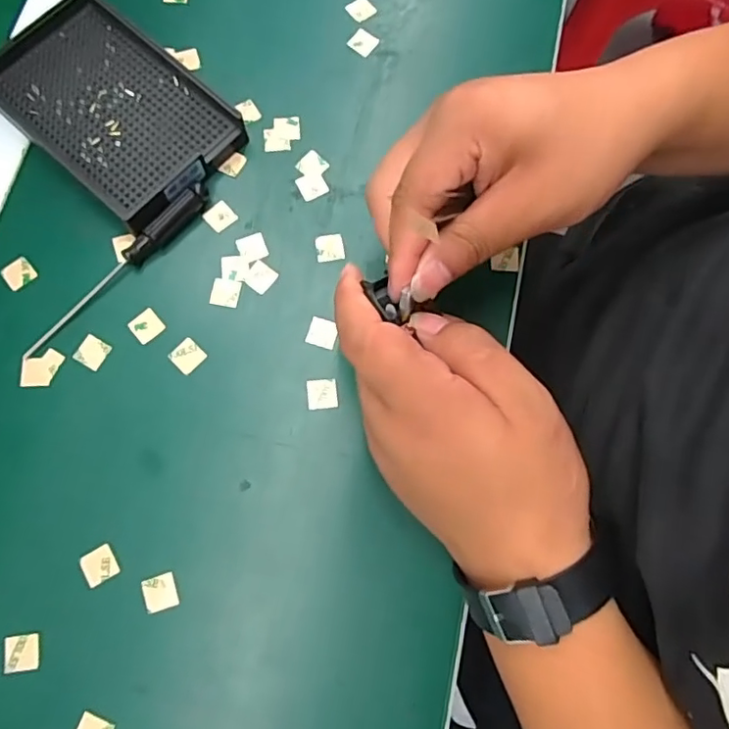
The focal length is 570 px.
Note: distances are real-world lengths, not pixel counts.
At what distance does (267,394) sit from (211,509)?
6.4cm

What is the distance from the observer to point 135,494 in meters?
0.29

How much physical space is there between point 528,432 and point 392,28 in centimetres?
27.6

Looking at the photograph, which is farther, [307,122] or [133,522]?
[307,122]

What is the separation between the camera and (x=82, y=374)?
0.30 m

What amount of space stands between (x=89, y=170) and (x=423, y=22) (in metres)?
0.23

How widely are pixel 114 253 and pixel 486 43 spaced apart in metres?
0.26

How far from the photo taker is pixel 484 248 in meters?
0.25

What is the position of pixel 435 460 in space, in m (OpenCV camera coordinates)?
(0.028, 0.038, 0.232)

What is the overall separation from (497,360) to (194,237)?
186 millimetres

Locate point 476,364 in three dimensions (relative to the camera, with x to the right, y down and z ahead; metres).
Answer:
(0.045, 0.000, 0.236)

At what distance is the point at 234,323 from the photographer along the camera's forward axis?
12.23 inches

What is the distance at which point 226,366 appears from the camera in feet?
1.00

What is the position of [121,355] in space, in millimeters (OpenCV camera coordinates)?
(-132, -5, 303)

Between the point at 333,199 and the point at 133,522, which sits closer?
the point at 133,522

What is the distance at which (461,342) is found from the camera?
243 mm

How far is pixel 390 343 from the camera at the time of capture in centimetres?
23.6

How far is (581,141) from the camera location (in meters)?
0.23

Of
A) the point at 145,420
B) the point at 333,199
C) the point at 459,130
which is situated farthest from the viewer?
the point at 333,199

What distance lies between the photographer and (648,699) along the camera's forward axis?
238 millimetres

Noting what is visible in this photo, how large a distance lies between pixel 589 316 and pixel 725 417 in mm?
96

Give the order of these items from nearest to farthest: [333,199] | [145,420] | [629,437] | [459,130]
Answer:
1. [459,130]
2. [629,437]
3. [145,420]
4. [333,199]

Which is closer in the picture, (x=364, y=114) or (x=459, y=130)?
(x=459, y=130)
